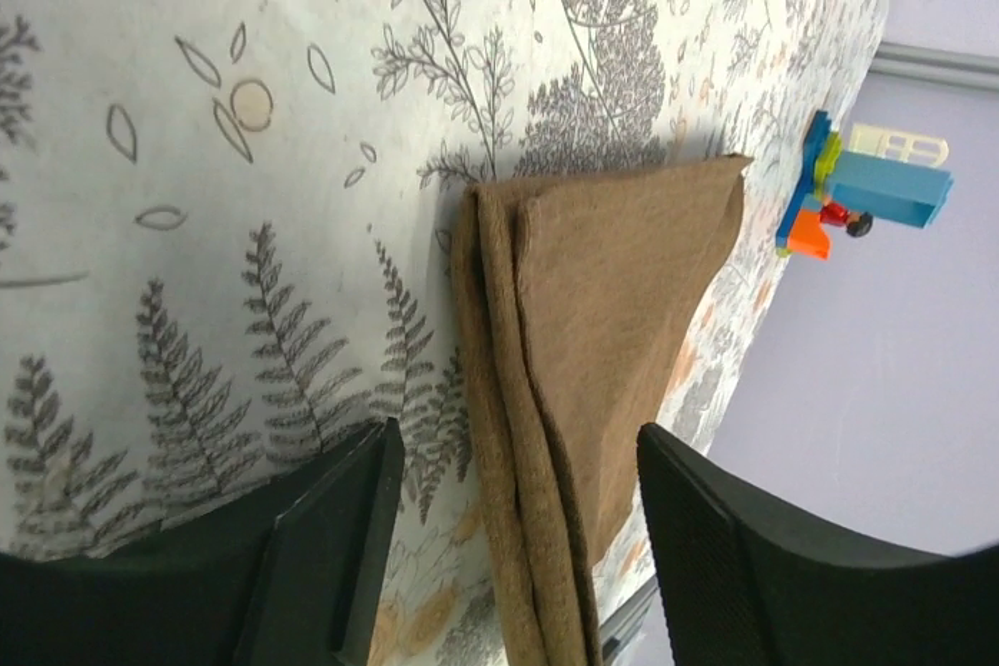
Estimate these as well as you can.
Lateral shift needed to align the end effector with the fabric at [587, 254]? Right 2.2 cm
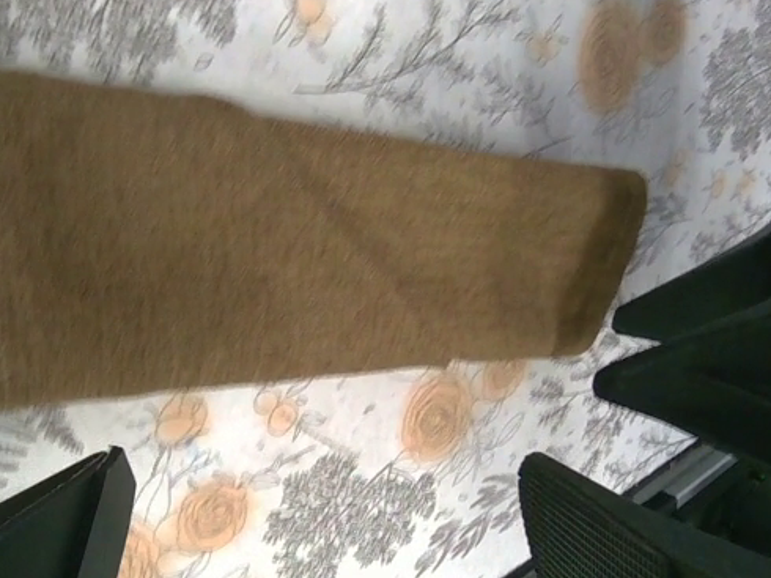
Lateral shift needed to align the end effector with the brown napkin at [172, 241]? Left 4.3 cm
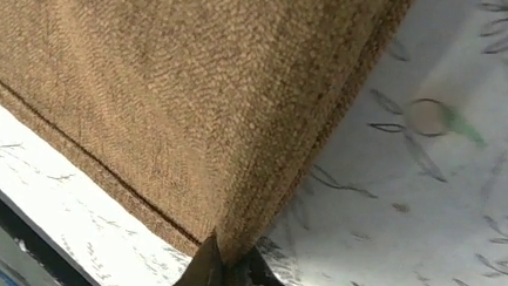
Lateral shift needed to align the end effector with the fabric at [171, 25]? Left 1.3 cm
